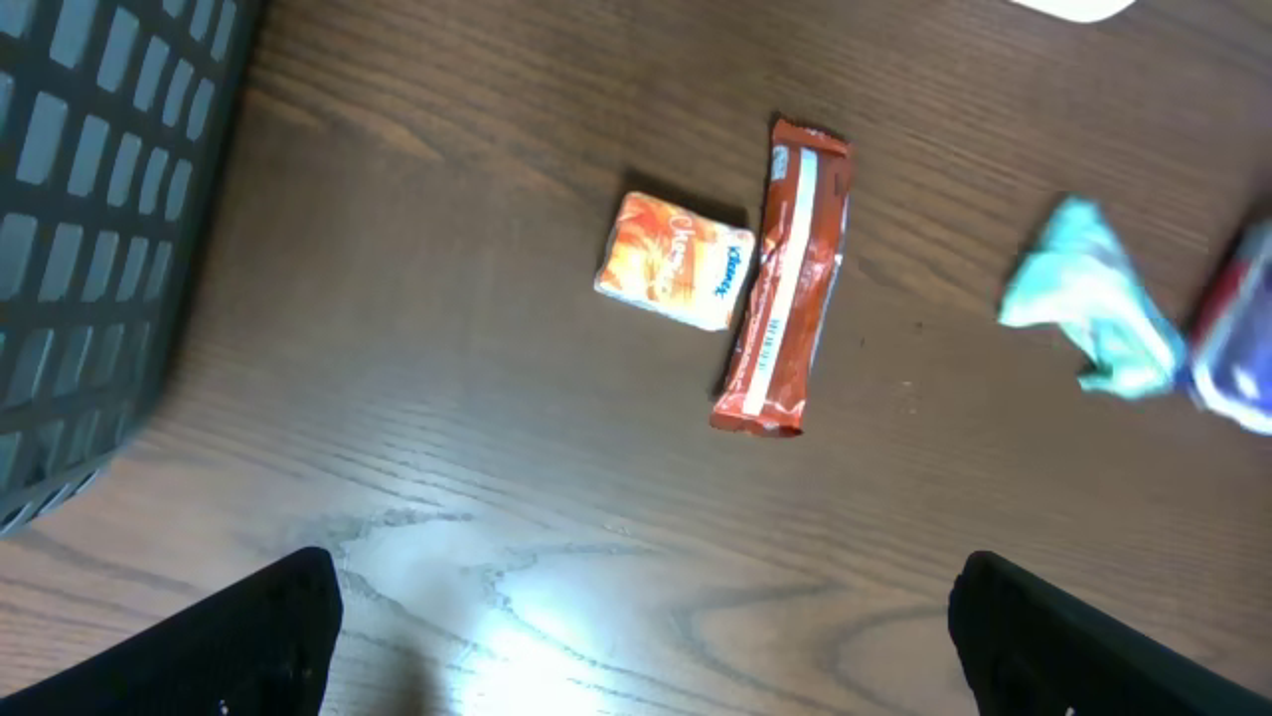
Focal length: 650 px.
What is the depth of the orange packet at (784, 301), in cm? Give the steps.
Actual size ~ 17.2 cm
Endpoints: (756, 434), (821, 133)
Size in the image = sqrt((821 - 756)**2 + (434 - 133)**2) = 308 px
Depth = focal length * actual size / size in the image = 650 * 17.2 / 308 = 36.3 cm
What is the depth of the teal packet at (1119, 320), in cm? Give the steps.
Actual size ~ 11.6 cm
Endpoints: (1032, 250), (1179, 368)
Size in the image = sqrt((1179 - 1032)**2 + (368 - 250)**2) = 189 px
Depth = focal length * actual size / size in the image = 650 * 11.6 / 189 = 39.9 cm
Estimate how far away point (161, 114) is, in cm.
26.0
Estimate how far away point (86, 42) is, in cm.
20.4
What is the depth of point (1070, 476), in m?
0.407
